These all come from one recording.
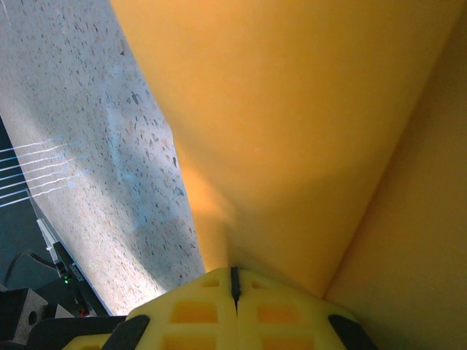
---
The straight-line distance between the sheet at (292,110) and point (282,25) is 15 millimeters.
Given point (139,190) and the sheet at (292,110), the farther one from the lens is point (139,190).
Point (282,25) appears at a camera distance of 51 millimeters.
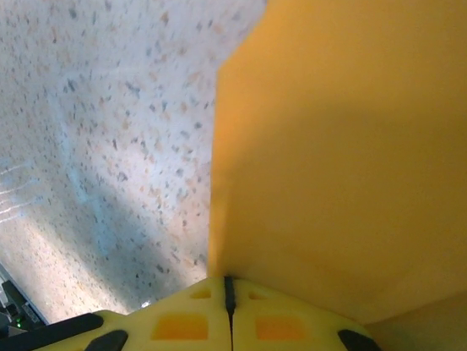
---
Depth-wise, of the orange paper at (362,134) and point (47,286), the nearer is the orange paper at (362,134).
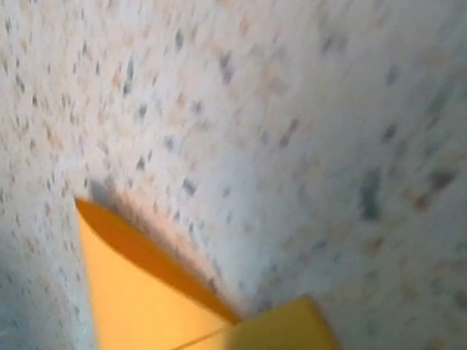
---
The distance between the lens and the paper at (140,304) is 107 millimeters.
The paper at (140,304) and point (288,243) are 43 millimeters apart.
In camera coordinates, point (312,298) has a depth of 75 millimeters.
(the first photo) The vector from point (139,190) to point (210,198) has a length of 60 millimeters.
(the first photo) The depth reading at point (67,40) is 138 millimeters.
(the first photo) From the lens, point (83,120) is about 161 millimeters away.
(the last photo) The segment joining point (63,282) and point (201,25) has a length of 104 millimeters.
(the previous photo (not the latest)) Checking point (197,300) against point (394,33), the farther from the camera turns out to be point (197,300).
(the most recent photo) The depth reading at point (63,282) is 156 millimeters.
